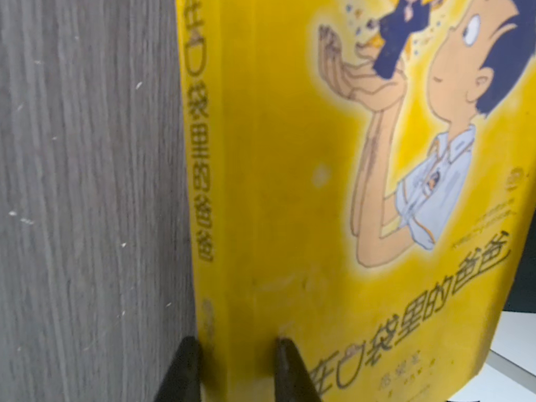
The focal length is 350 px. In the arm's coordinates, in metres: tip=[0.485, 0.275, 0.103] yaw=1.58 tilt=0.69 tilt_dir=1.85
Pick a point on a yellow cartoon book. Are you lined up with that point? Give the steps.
Yellow cartoon book: pixel (366, 110)
Where the gripper would land if it went straight down: (127, 231)
Gap right in the picture ≈ 0.030 m
Gap up in the picture ≈ 0.061 m
Picture right, in the arm's axes = (cos(yaw), sin(yaw)) = (cos(1.58), sin(1.58)) = (-0.009, 1.000)
Picture up, in the arm's axes = (-sin(yaw), cos(yaw)) = (-1.000, -0.009)
Move = gap right × picture right + gap up × picture up = 0.030 × (-0.009, 1.000) + 0.061 × (-1.000, -0.009) = (-0.061, 0.029) m
Target = tip + move = (0.485, 0.275) + (-0.061, 0.029) = (0.424, 0.304) m
Distance to move = √((-0.061)² + 0.029²) = 0.068 m
Lined up (within 0.02 m)? 0.068 ≥ 0.02, so no
